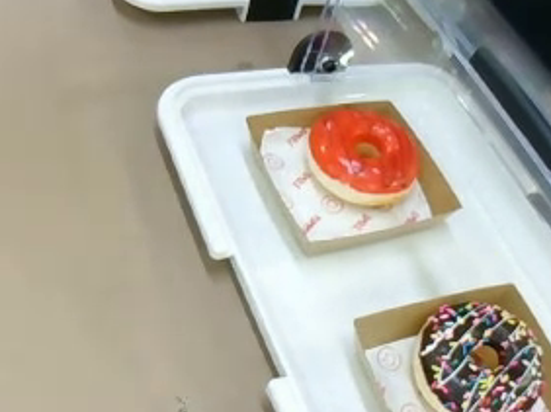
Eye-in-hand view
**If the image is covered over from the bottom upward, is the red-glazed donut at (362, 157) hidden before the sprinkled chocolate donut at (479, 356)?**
no

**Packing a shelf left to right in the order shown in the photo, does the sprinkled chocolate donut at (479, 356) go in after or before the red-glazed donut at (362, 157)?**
after

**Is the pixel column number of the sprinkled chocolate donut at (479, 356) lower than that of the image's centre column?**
no

